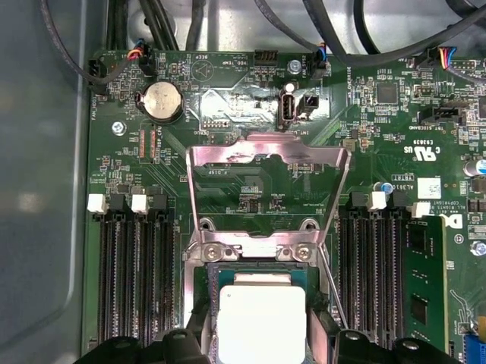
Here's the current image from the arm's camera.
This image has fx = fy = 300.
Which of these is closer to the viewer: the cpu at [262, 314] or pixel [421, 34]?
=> The cpu at [262, 314] is closest.
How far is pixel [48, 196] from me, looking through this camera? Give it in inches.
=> The depth is 5.2 in.
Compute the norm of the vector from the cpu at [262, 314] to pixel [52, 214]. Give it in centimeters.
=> My estimate is 10.6 cm.
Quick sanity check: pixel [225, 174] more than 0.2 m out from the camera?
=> No.
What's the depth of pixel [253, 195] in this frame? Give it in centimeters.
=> It's roughly 16.3 cm from the lens.
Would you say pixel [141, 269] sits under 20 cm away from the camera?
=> Yes.
